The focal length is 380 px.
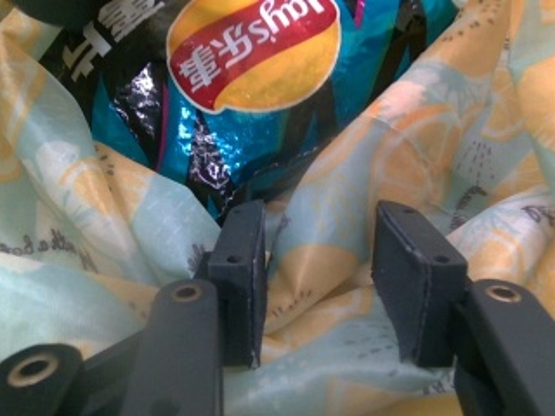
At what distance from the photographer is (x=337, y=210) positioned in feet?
0.310

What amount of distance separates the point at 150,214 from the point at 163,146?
45 millimetres

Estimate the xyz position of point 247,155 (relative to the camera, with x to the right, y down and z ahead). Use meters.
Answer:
(-0.011, -0.019, 0.135)

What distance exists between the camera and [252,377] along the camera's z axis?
0.078 m

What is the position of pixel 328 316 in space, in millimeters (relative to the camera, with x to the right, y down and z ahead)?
(13, 27, 92)

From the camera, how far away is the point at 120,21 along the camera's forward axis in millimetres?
133

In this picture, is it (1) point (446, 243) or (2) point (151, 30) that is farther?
(2) point (151, 30)

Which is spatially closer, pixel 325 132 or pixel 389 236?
pixel 389 236

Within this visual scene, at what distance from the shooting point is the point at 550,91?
3.92 inches

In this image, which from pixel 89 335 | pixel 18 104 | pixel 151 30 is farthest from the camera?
pixel 151 30

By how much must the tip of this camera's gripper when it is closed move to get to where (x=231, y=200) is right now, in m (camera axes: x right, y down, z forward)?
(-0.027, -0.011, 0.017)

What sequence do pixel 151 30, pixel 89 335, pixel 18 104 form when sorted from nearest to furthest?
pixel 89 335 → pixel 18 104 → pixel 151 30

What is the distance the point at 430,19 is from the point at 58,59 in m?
0.140

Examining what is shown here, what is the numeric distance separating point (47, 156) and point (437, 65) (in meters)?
0.122

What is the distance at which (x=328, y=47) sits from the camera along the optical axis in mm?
133

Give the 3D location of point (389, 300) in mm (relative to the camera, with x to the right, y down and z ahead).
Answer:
(27, 22, 89)

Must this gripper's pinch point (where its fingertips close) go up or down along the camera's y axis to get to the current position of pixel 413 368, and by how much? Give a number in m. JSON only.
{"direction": "down", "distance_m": 0.025}

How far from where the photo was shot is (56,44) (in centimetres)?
14.0

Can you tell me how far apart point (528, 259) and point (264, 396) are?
0.239ft

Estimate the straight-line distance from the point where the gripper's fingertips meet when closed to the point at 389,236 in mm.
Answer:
28

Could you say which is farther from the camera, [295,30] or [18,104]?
[295,30]

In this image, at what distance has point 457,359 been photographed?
7.3cm

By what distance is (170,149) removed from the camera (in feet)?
0.434

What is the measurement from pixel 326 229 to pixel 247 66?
0.070 meters

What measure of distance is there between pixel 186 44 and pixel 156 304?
97 mm

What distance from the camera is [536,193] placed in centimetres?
10.5

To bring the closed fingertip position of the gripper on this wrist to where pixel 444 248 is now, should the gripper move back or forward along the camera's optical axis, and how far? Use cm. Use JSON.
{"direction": "back", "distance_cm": 3.7}
